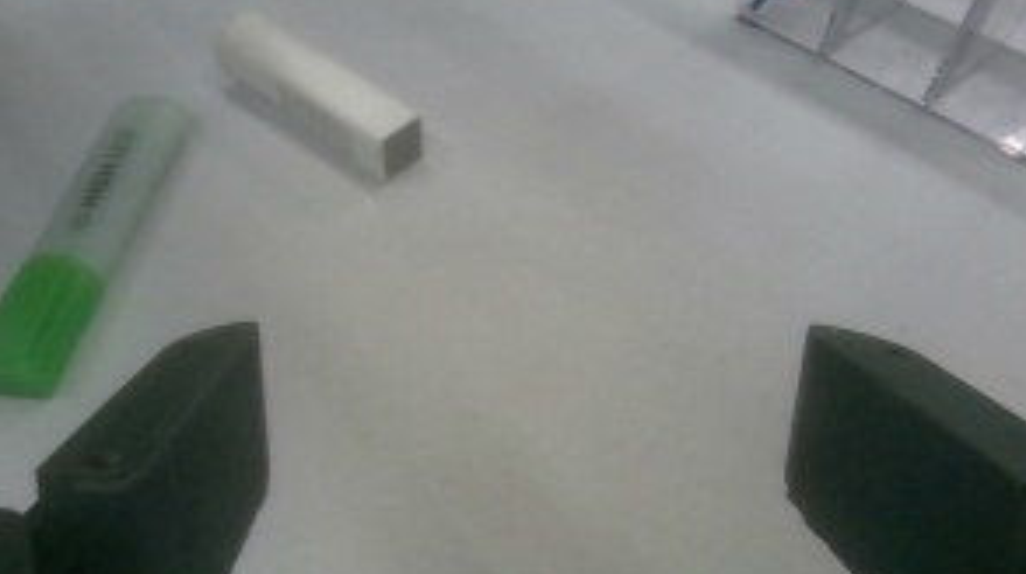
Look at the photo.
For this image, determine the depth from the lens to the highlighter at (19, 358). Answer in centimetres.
20.5 cm

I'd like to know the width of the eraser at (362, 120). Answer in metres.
0.023 m

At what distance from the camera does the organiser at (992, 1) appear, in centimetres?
23.0 cm

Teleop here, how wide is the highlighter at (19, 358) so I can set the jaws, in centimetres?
2.4 cm

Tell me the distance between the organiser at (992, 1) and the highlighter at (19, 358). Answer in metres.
0.302 m

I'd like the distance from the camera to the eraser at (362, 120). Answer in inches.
9.7 in

